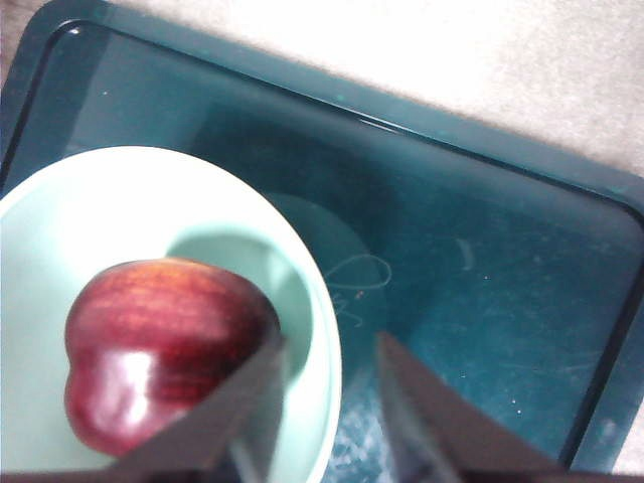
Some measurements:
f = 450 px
Operator: which way does the plum @ (x=162, y=347) need to move to get to the bowl @ (x=59, y=220)? left or right?
Robot: Left
Operator: In image coordinates, must the plum @ (x=162, y=347) move up or down to reach the bowl @ (x=59, y=220)?
Robot: Up
